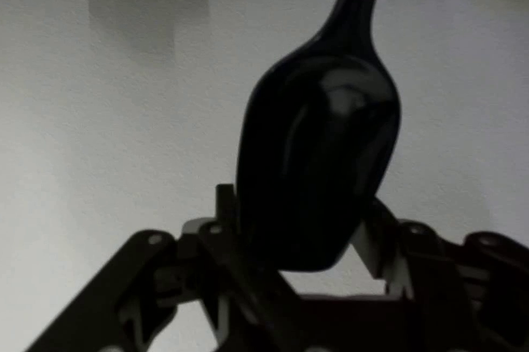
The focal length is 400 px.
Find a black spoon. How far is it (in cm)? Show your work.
Position in the image: (321, 120)
Endpoints: (248, 102), (397, 130)
Span in pixels = √((397 − 248)² + (130 − 102)²) = 152 px
Real span ≈ 4.9 cm
Distance = focal length × real span / span in pixels = 400 × 4.9 / 152 = 12.9 cm
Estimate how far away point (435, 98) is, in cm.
59.2
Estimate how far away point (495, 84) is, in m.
0.599
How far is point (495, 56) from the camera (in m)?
0.608
